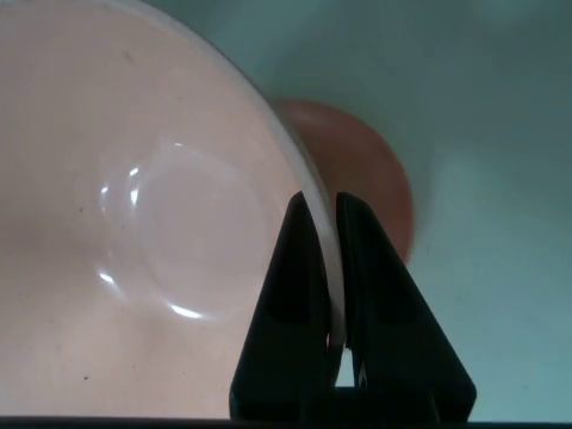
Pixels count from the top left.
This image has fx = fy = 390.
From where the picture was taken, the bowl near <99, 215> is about 17.4 cm away.
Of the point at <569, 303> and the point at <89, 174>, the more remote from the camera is the point at <569, 303>.
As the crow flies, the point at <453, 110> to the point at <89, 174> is 22.7 cm.
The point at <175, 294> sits 17.9 cm from the camera.
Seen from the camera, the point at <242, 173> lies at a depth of 15.5 cm.
